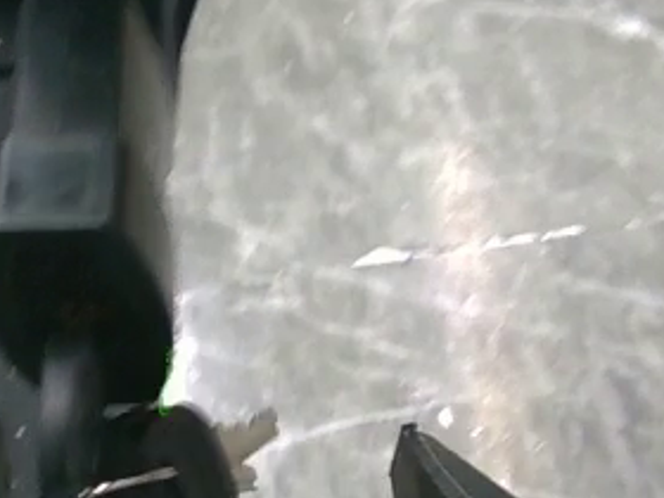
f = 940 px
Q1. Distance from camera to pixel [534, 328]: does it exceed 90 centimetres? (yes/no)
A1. No.

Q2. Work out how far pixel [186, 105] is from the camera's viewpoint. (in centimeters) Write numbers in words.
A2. Fifty-two centimetres.

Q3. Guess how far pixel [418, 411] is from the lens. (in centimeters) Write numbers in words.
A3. Forty-four centimetres.

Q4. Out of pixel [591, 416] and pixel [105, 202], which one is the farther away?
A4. Pixel [591, 416].

